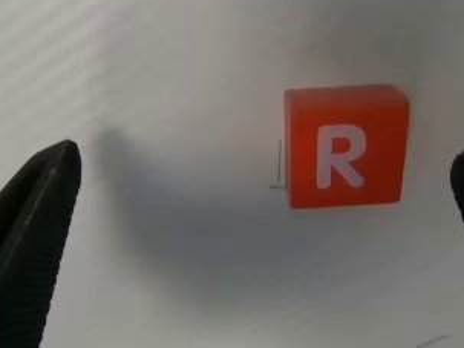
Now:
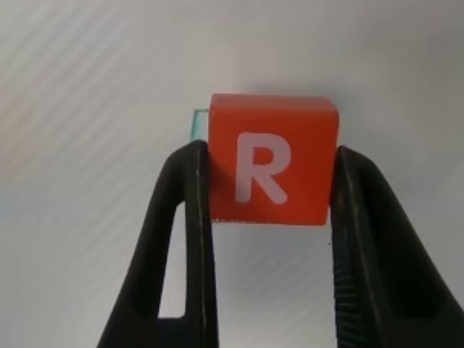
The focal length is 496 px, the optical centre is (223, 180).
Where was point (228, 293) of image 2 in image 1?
out of view
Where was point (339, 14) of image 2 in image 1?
out of view
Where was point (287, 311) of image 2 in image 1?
out of view
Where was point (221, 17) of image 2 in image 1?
out of view
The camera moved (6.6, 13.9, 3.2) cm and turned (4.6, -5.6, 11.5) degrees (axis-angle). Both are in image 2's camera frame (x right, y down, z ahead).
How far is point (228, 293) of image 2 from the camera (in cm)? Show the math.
In image 1: out of view, so can't triangulate
Estimated depth ≈ 17.7 cm
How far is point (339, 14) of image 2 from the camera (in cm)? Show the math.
In image 1: out of view, so can't triangulate
Estimated depth ≈ 14.3 cm
